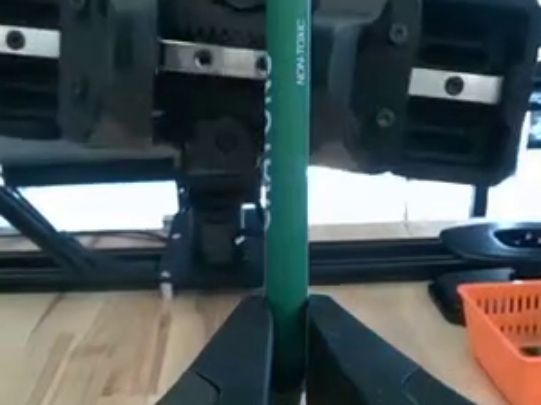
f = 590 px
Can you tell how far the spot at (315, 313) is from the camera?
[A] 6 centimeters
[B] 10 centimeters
B
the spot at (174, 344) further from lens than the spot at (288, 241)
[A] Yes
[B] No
A
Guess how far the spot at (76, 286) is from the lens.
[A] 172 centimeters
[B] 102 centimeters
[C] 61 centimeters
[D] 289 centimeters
C
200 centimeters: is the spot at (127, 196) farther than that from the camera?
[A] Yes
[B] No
B
